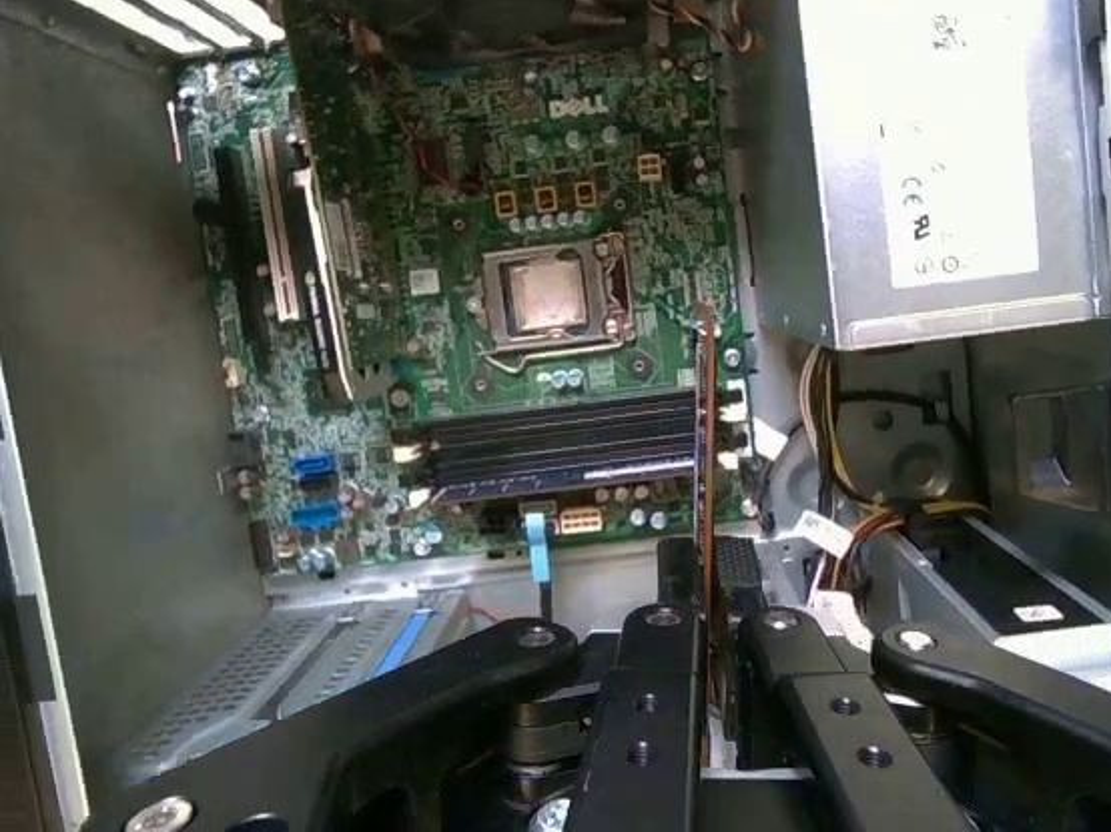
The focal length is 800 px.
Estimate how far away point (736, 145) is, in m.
0.371
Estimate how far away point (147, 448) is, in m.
0.313
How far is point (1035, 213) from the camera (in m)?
0.226
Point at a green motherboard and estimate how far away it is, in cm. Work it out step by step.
Pixel: (518, 221)
Opposite edges: (213, 298), (734, 234)
Apparent size = sqrt((734 - 213)**2 + (298 - 234)**2) = 525 px
True size ~ 24.6 cm
Depth = focal length * true size / apparent size = 800 * 24.6 / 525 = 37.5 cm
